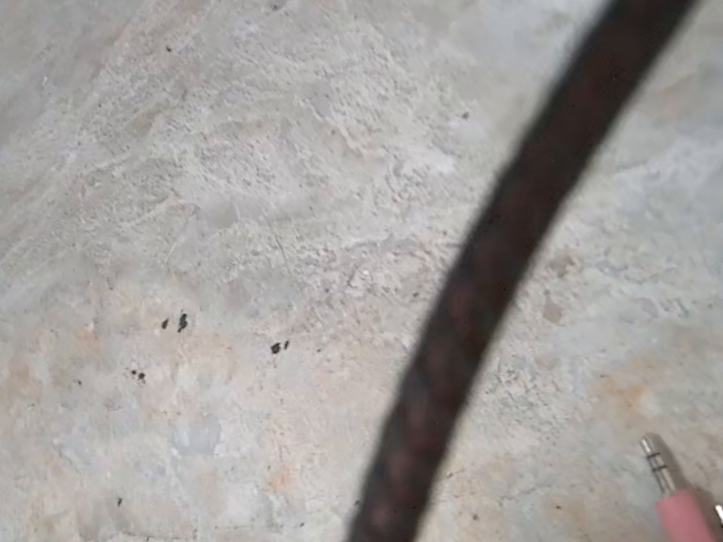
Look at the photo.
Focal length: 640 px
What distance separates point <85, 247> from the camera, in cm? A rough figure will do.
28 centimeters
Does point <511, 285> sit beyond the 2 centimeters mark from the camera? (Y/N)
Y
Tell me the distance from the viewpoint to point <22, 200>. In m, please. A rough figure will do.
0.32 meters
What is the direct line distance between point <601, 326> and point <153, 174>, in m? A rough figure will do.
0.19 meters
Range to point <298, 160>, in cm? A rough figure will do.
25 centimeters
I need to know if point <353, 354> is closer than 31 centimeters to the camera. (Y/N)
Y
